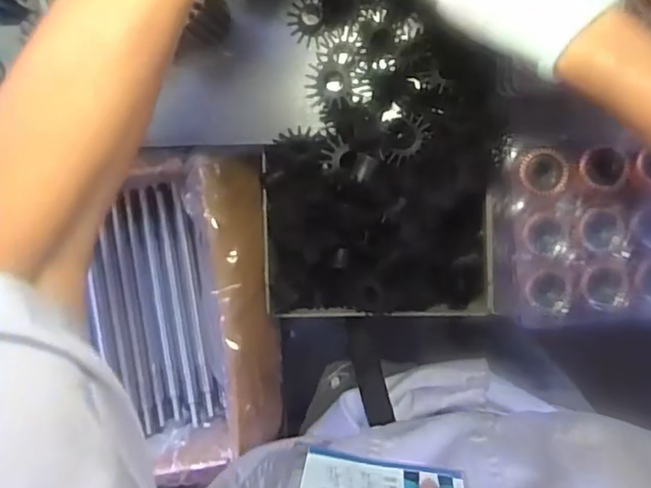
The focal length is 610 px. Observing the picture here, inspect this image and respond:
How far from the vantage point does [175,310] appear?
0.660 metres

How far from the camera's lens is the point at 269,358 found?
2.025 feet

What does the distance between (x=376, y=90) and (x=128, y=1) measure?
29.2 cm

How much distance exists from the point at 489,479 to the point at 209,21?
43.2 cm

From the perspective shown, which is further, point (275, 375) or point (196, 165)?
point (275, 375)

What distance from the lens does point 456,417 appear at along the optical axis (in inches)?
18.73

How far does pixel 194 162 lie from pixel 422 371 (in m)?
0.297

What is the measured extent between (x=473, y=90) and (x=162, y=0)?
0.305m

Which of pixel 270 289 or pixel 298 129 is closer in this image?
pixel 298 129

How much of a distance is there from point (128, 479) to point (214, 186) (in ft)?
1.012

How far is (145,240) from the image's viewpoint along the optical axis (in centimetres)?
64.6

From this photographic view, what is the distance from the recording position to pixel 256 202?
59.4cm

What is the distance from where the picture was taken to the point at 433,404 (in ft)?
1.845

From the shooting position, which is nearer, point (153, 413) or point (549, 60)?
point (549, 60)

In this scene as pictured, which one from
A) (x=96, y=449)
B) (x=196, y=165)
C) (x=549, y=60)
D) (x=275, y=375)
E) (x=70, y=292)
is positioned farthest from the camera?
(x=275, y=375)

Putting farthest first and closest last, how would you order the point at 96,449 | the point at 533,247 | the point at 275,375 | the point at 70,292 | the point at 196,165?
1. the point at 275,375
2. the point at 196,165
3. the point at 533,247
4. the point at 70,292
5. the point at 96,449

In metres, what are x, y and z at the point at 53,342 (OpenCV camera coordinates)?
(-0.113, 0.040, 0.270)

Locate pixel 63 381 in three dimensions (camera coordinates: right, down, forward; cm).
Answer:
(-10.8, 5.6, 26.9)

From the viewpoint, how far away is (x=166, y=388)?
26.19 inches

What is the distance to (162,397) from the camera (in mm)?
663

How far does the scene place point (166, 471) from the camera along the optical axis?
585 millimetres

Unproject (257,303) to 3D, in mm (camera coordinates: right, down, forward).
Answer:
(-63, 54, 593)

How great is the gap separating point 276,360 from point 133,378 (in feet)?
0.472
